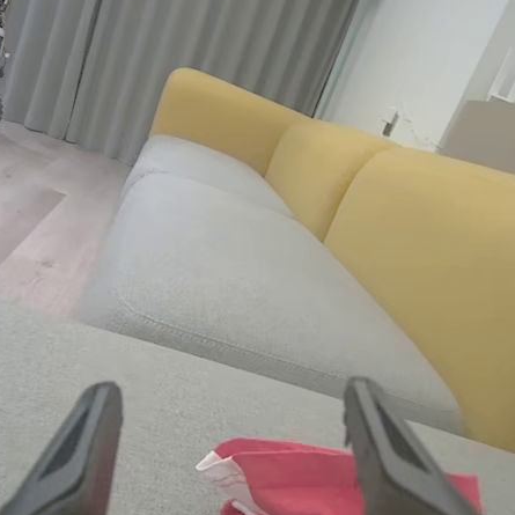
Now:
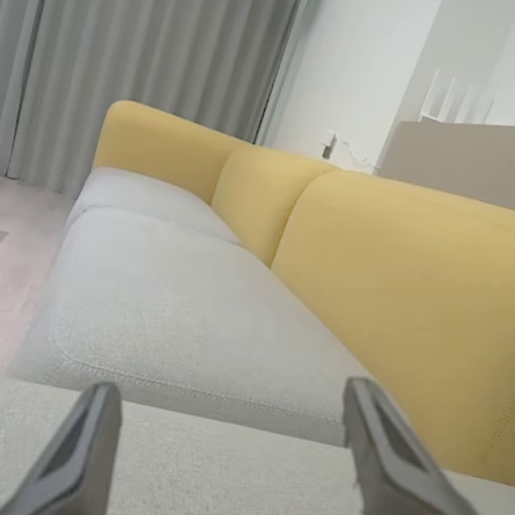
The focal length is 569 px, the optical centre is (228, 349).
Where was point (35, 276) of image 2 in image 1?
[90, 238]
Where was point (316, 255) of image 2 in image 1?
[371, 231]
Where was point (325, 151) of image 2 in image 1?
[386, 127]
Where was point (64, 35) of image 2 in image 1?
[129, 0]
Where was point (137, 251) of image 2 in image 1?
[195, 216]
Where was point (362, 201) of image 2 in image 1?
[421, 180]
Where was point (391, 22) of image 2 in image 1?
out of view
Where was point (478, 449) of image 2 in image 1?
out of view
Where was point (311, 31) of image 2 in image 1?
[380, 4]
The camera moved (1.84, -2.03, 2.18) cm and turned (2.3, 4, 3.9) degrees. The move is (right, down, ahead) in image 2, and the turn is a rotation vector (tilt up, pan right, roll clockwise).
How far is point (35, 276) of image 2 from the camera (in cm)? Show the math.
Match in image 1: (90, 238)
Lens distortion: small
With the camera's turn undone = (90, 238) rotated by (-2.3, -4, -3.9) degrees = (42, 271)
Disparity in x = 42 - 35 = 7 px, too small to triangulate
Estimated depth ≈ 197.1 cm
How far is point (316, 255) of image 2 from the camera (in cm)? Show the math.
Match in image 1: (371, 231)
Lens distortion: small
With the camera's turn undone = (371, 231) rotated by (-2.3, -4, -3.9) degrees = (321, 248)
Disparity in y = 248 - 255 = -7 px, too small to triangulate
Estimated depth ≈ 146.1 cm
